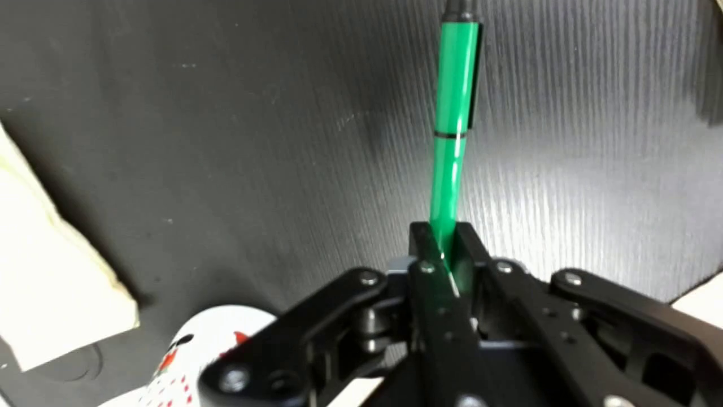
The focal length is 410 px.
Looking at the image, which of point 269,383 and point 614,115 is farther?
point 614,115

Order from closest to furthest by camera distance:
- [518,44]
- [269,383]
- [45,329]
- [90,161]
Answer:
[269,383], [518,44], [90,161], [45,329]

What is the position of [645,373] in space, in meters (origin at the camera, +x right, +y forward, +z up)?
(0.069, 0.102, -0.041)

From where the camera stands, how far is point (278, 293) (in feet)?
0.93

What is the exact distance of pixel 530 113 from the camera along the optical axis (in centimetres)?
22.0

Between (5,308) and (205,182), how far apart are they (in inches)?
6.74

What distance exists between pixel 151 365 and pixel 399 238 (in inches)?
8.78

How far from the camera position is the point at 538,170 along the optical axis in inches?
9.17

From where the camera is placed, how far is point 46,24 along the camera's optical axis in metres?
0.21

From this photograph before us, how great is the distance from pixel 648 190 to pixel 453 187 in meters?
0.15

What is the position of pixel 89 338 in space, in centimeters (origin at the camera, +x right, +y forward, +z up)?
(-19.7, 29.8, -9.6)

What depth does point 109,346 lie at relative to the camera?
1.036 ft

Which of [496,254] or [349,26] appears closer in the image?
[349,26]

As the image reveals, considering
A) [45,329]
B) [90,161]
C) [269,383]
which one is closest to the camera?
[269,383]

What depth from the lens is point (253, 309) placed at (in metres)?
0.28

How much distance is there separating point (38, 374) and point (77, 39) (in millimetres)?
278

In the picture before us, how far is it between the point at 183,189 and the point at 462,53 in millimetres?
188

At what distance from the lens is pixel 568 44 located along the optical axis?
203 millimetres

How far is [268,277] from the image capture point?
0.911ft

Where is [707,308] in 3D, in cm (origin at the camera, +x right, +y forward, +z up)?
(21.9, 26.4, -6.6)

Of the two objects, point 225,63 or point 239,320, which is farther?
point 239,320

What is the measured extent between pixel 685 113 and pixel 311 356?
0.23 meters

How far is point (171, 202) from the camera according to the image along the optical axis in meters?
0.26
